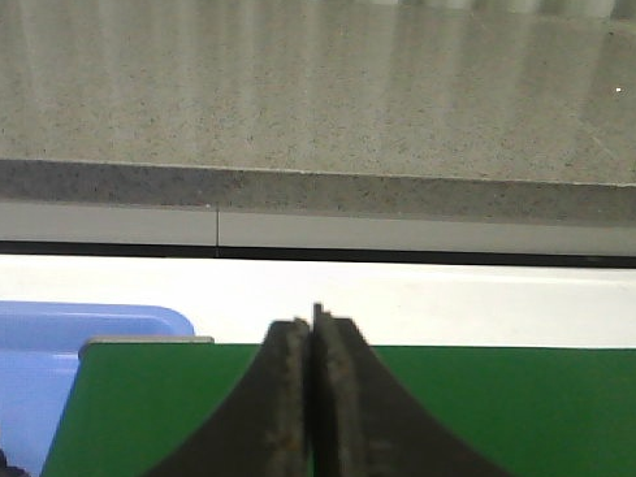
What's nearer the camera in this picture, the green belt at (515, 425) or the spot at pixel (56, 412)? The green belt at (515, 425)
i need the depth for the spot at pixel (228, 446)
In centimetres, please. 7.7 cm
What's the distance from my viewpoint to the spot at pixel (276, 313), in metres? 0.535 m
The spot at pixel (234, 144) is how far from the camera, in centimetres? 57.8 cm
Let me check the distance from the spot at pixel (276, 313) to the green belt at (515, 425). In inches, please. 9.0 in
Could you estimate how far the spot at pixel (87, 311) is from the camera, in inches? 18.5 in
